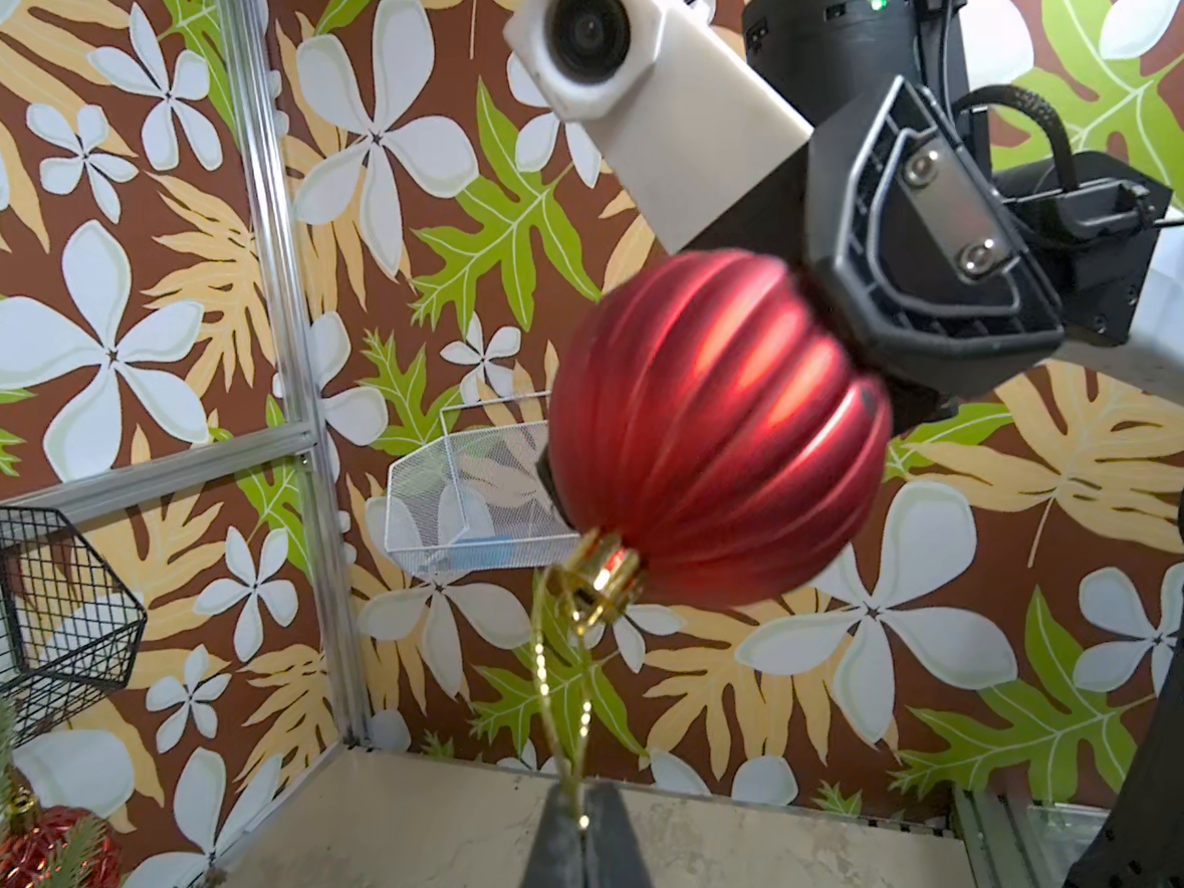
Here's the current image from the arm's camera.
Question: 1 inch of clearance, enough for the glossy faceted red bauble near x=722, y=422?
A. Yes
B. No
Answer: B. No

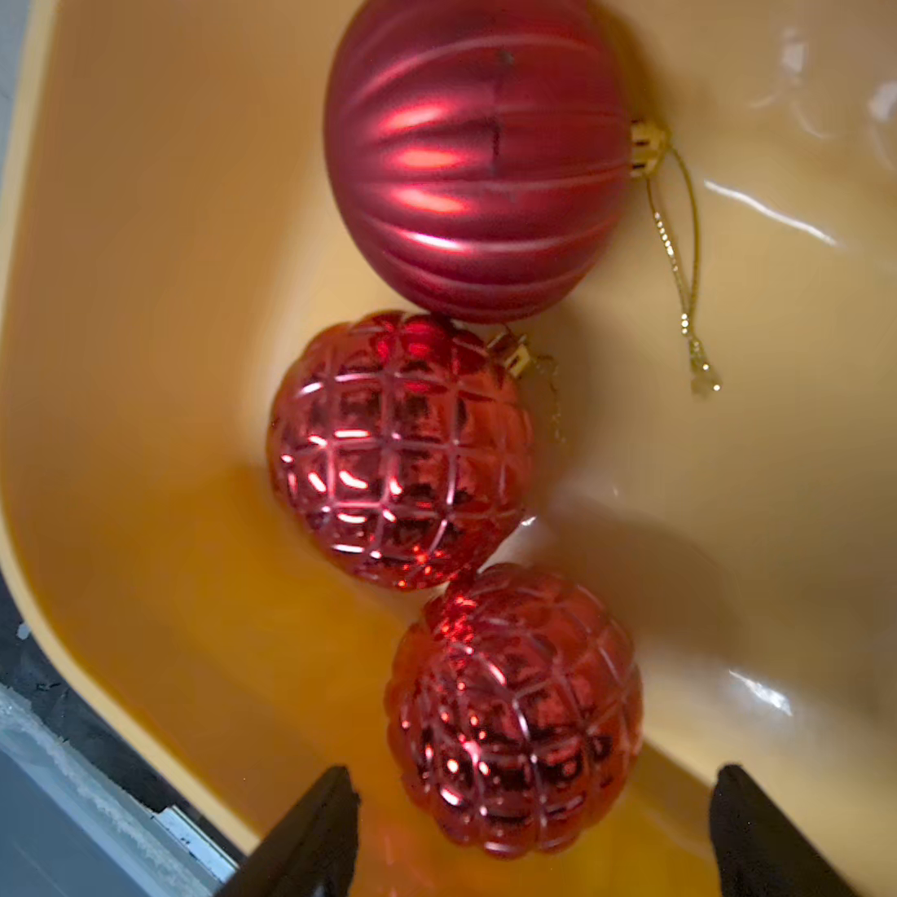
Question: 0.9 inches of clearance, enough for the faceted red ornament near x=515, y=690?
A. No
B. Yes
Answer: A. No

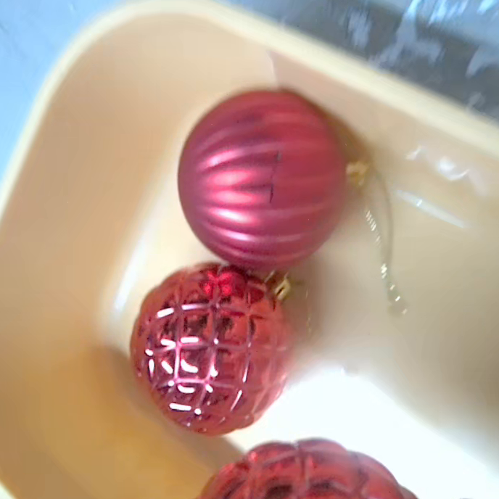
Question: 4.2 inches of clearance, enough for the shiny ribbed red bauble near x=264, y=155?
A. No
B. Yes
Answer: B. Yes

